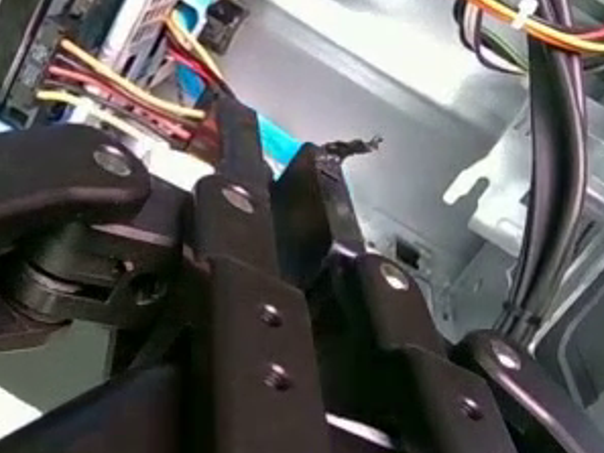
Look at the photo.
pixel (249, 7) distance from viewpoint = 34.1 cm
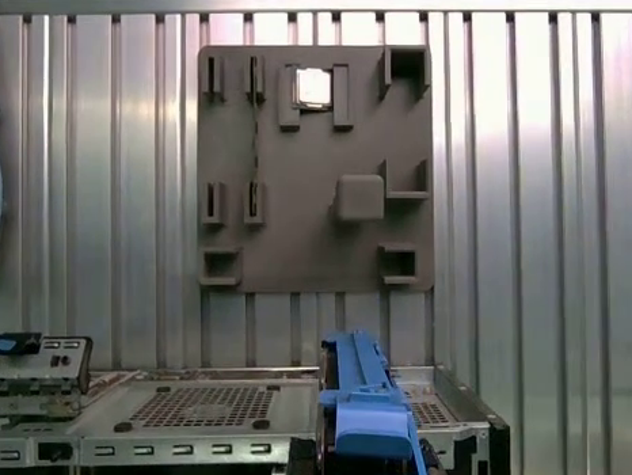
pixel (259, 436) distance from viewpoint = 30.4 cm
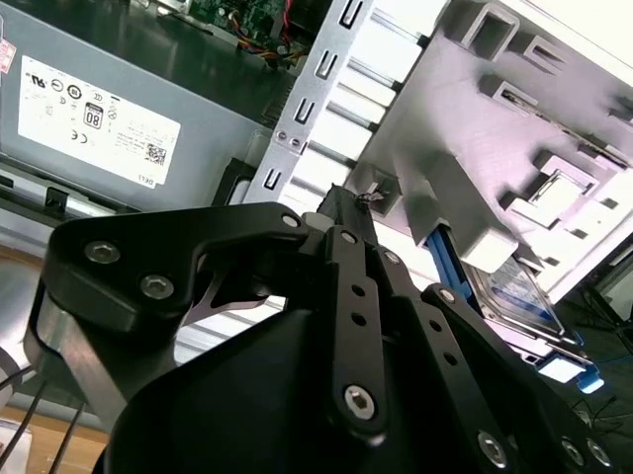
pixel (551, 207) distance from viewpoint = 36.7 cm
